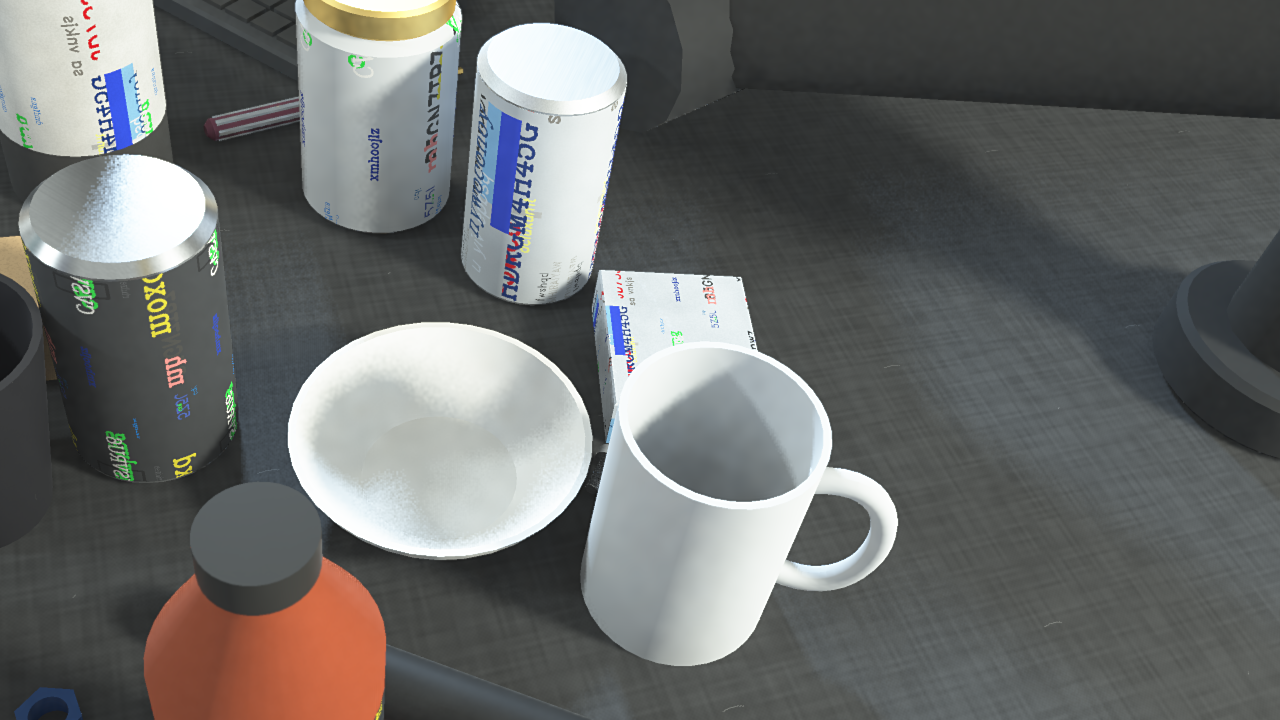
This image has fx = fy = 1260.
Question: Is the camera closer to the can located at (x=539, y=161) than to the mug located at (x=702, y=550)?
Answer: No

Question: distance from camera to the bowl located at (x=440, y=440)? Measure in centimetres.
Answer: 54.8 cm

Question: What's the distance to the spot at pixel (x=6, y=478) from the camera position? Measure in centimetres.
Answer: 45.4 cm

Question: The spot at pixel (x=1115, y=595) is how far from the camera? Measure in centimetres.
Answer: 55.6 cm

